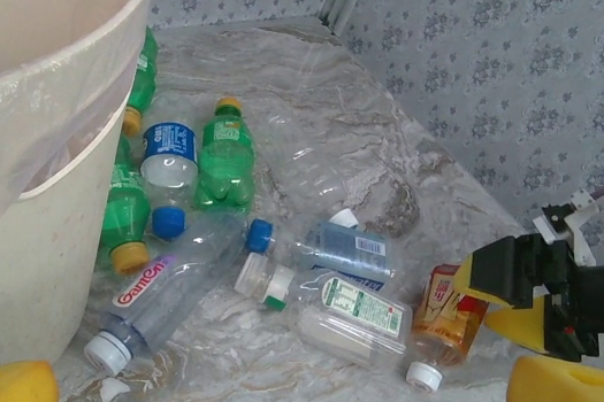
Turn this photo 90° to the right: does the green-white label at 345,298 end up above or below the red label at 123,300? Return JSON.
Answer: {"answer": "below"}
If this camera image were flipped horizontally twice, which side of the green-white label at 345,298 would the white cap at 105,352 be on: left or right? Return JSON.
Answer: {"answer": "left"}
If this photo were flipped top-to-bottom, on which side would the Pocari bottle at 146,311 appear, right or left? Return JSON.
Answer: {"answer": "left"}
